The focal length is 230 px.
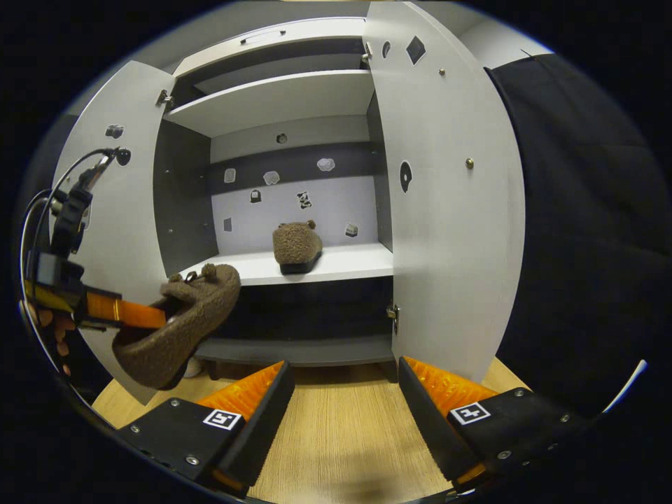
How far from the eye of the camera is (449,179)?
0.520 feet

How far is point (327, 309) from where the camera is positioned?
61.8 centimetres

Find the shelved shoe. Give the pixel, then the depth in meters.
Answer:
[297,246], 0.386 meters

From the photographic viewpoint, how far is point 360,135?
1.983ft

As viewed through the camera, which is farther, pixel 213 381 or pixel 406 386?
pixel 213 381

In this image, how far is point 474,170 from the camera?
12.2 centimetres

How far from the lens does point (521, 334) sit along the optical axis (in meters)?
0.665

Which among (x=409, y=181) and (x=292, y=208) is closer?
(x=409, y=181)

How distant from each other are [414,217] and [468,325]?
160 millimetres

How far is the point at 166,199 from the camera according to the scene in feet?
1.363

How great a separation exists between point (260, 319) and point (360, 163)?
59.3 centimetres

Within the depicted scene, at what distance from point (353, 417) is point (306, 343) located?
221 mm

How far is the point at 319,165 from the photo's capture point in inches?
24.81

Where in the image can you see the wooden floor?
(339, 434)

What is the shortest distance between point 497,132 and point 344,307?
1.940 ft

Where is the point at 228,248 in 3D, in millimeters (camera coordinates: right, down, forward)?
(-361, -14, 691)

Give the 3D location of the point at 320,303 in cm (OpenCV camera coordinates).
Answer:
(-4.8, 17.6, 65.8)

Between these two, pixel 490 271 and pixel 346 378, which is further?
pixel 346 378

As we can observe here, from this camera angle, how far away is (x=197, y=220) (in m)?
0.565
